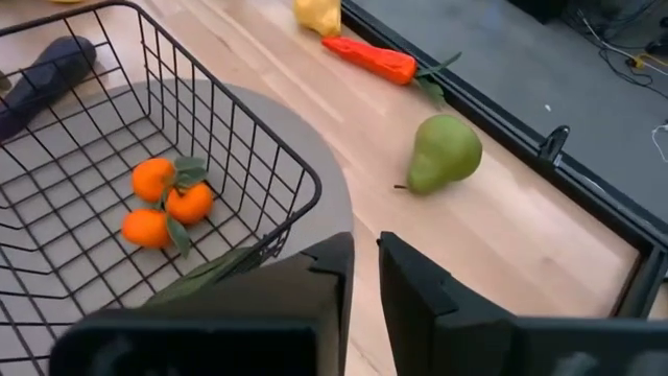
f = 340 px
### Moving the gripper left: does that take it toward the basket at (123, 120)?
yes

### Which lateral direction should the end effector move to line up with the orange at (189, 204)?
left

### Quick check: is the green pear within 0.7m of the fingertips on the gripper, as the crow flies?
yes

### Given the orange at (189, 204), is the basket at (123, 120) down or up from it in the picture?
up

